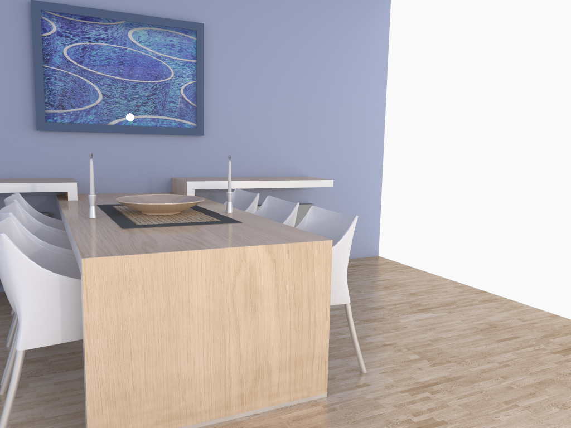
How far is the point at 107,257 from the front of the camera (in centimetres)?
172

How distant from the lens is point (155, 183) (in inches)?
160

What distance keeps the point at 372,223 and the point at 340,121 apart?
111cm

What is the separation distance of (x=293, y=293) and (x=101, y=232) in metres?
0.89

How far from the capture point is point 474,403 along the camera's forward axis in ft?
7.20

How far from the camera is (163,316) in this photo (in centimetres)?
184

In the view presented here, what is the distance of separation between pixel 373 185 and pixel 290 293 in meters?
3.18

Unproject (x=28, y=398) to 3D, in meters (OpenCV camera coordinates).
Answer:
(-1.12, 0.80, 2.15)

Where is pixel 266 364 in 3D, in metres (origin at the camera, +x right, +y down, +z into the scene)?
(-0.08, 0.63, 2.06)

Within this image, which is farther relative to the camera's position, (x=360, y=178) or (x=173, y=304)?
(x=360, y=178)

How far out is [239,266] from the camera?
1.95 m

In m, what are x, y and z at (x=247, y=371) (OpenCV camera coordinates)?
(-0.16, 0.65, 2.02)

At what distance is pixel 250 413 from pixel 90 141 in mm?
2619

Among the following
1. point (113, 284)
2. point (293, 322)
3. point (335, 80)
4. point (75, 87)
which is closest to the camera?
point (113, 284)

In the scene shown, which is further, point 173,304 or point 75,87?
point 75,87

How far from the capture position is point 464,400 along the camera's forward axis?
7.27 ft

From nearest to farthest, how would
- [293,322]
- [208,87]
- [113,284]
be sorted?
1. [113,284]
2. [293,322]
3. [208,87]

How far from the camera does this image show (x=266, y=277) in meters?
2.01

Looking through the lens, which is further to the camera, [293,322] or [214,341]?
[293,322]

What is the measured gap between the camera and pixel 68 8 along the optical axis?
3567 millimetres

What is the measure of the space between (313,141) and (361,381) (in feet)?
9.02

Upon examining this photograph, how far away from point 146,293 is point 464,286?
3071 mm

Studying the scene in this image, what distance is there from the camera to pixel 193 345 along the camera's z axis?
1.90 meters
